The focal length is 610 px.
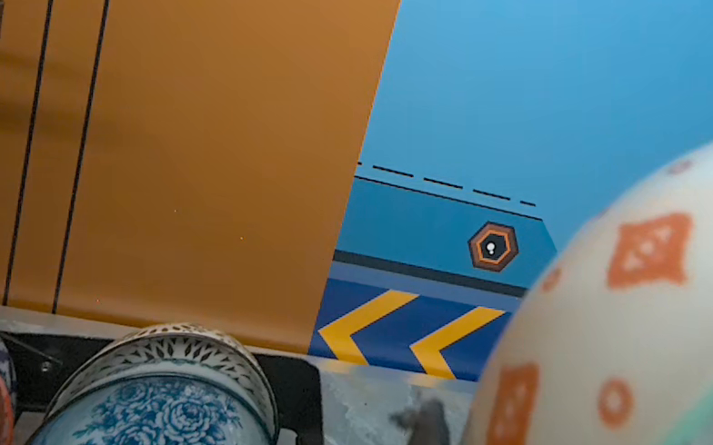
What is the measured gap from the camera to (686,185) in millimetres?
68

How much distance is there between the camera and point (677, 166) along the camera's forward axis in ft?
0.25

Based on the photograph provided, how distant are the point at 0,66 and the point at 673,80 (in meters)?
0.53

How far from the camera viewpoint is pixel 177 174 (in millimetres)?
519

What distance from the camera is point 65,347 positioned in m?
0.42

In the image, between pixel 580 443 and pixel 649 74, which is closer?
pixel 580 443

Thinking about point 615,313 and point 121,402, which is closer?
point 615,313

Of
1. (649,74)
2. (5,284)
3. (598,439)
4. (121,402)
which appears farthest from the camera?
(5,284)

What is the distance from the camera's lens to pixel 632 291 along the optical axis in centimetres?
6.4

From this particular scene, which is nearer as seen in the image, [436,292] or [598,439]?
[598,439]

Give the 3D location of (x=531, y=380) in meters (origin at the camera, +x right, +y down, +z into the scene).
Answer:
(0.020, 0.016, 0.071)

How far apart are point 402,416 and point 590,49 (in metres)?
0.31

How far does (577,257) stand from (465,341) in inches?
20.70

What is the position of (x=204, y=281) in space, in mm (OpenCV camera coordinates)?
(-120, 40, 560)

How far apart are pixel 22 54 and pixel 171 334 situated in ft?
0.83

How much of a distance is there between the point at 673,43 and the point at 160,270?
1.519ft

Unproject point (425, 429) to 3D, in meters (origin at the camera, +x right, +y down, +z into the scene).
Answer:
(0.010, 0.026, 0.092)

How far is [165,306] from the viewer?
57.0cm

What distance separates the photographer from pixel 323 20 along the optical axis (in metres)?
0.46

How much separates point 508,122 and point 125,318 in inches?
13.82

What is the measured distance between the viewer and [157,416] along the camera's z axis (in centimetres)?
38.0

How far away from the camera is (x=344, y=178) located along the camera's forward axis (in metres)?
0.52

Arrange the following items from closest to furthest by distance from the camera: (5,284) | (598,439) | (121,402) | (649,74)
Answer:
(598,439)
(121,402)
(649,74)
(5,284)
